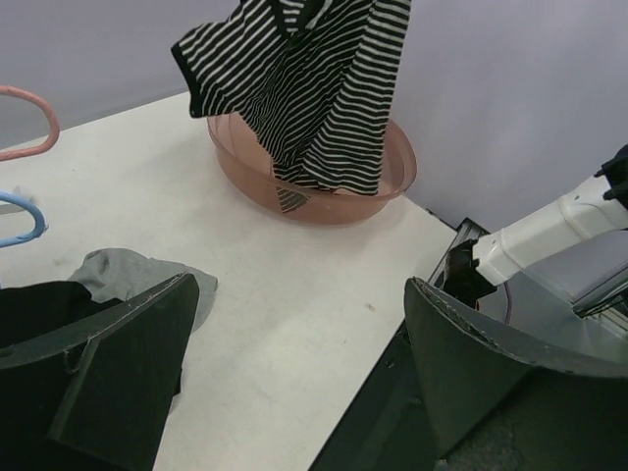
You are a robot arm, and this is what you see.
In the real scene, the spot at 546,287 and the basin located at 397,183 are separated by 0.402 metres, point to point.
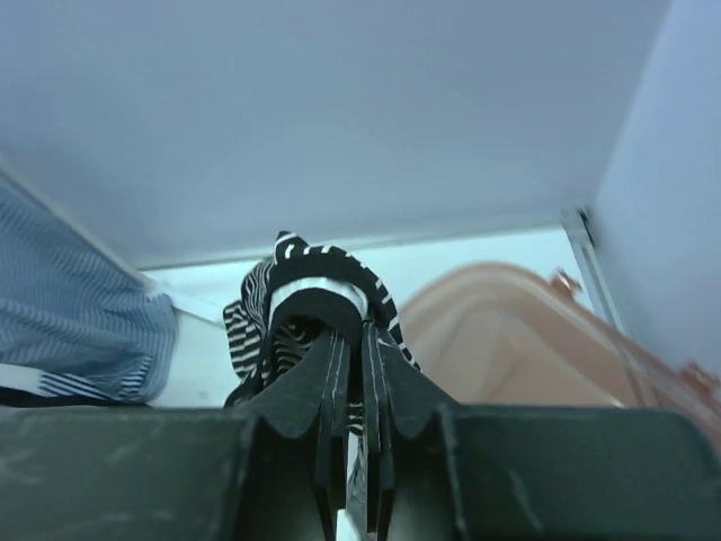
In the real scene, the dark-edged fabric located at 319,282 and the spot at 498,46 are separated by 0.532 metres, point to point.
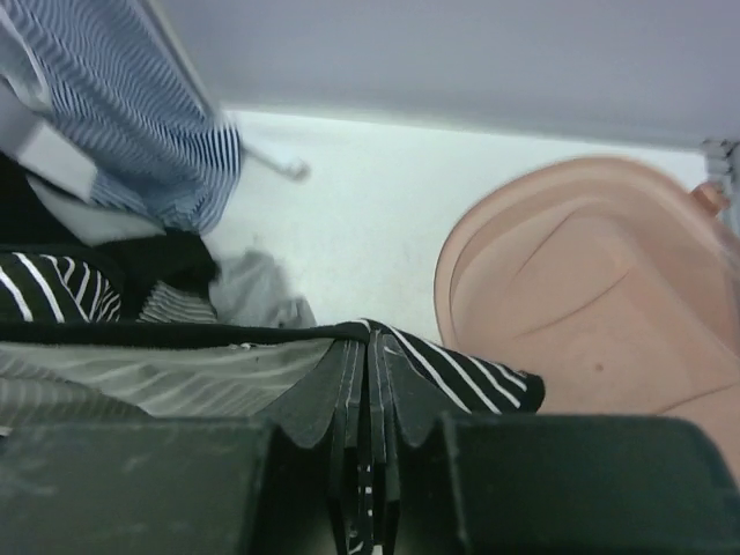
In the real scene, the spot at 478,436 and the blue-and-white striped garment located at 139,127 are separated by 0.615 metres, point to point.
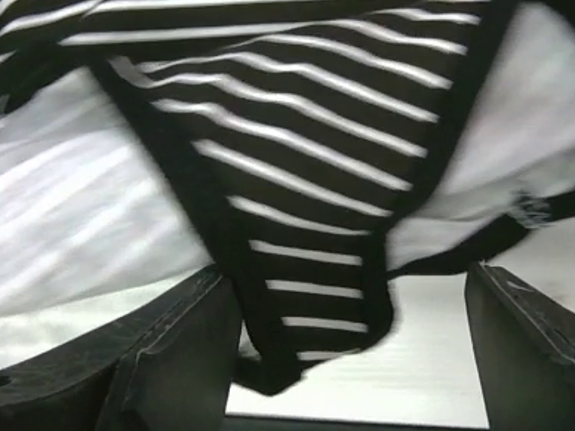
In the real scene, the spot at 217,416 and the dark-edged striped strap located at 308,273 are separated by 0.046 metres, point to point.
